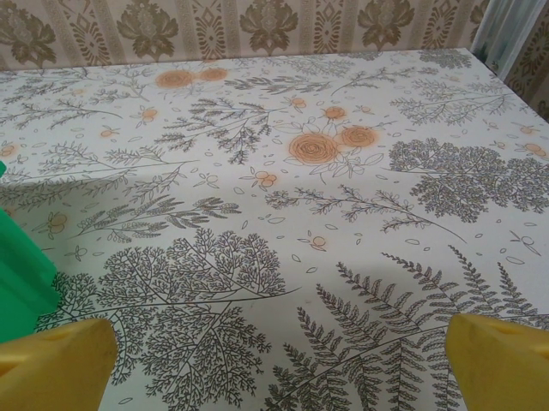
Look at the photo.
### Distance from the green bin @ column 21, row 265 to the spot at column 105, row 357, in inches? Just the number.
3.9

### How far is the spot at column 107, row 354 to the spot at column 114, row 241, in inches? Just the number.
5.4

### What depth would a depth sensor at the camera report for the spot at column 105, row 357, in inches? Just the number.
3.5

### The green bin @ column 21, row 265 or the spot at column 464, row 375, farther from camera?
green bin @ column 21, row 265

